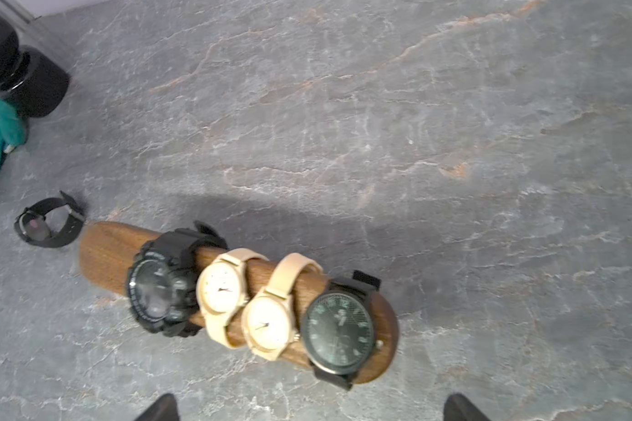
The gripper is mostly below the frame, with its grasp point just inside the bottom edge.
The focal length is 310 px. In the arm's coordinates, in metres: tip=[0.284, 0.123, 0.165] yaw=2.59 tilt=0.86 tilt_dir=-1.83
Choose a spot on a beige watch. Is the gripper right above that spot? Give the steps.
Beige watch: pixel (268, 313)
Going straight down, the gripper lands at: (354, 392)
Error right in the picture ≈ -0.045 m
Error up in the picture ≈ 0.038 m
Picture right, in the arm's axes = (cos(yaw), sin(yaw)) = (cos(2.59), sin(2.59)) = (-0.852, 0.524)
Picture up, in the arm's axes = (-sin(yaw), cos(yaw)) = (-0.524, -0.852)
Move = error right * picture right + error up * picture up = -0.045 * (-0.852, 0.524) + 0.038 * (-0.524, -0.852) = (0.018, -0.056) m
Goal = tip + move = (0.284, 0.123) + (0.018, -0.056) = (0.302, 0.067) m
Distance to move = sqrt(0.018^2 + (-0.056)^2) = 0.059 m
Lined up (within 0.02 m)? 0.059 >= 0.02, so no
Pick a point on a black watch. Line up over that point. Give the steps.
Black watch: pixel (162, 275)
Going straight down, the gripper lands at: (354, 392)
Error right in the picture ≈ -0.115 m
Error up in the picture ≈ 0.061 m
Picture right, in the arm's axes = (cos(yaw), sin(yaw)) = (cos(2.59), sin(2.59)) = (-0.852, 0.524)
Picture up, in the arm's axes = (-sin(yaw), cos(yaw)) = (-0.524, -0.852)
Move = error right * picture right + error up * picture up = -0.115 * (-0.852, 0.524) + 0.061 * (-0.524, -0.852) = (0.066, -0.112) m
Goal = tip + move = (0.284, 0.123) + (0.066, -0.112) = (0.350, 0.011) m
Distance to move = sqrt(0.066^2 + (-0.112)^2) = 0.130 m
Lined up already (within 0.02 m)? 0.130 >= 0.02, so no
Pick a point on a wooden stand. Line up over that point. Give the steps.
Wooden stand: pixel (113, 241)
Going straight down, the gripper lands at: (354, 392)
Error right in the picture ≈ -0.181 m
Error up in the picture ≈ 0.094 m
Picture right, in the arm's axes = (cos(yaw), sin(yaw)) = (cos(2.59), sin(2.59)) = (-0.852, 0.524)
Picture up, in the arm's axes = (-sin(yaw), cos(yaw)) = (-0.524, -0.852)
Move = error right * picture right + error up * picture up = -0.181 * (-0.852, 0.524) + 0.094 * (-0.524, -0.852) = (0.105, -0.175) m
Goal = tip + move = (0.284, 0.123) + (0.105, -0.175) = (0.389, -0.052) m
Distance to move = sqrt(0.105^2 + (-0.175)^2) = 0.204 m
Lined up already (within 0.02 m)? 0.204 >= 0.02, so no
